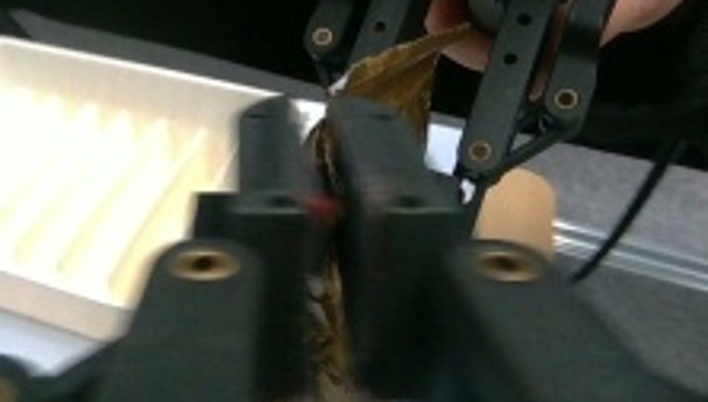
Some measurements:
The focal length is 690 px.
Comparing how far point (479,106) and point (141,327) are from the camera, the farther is point (479,106).
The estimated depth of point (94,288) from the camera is 33 centimetres.
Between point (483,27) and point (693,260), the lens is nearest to point (483,27).
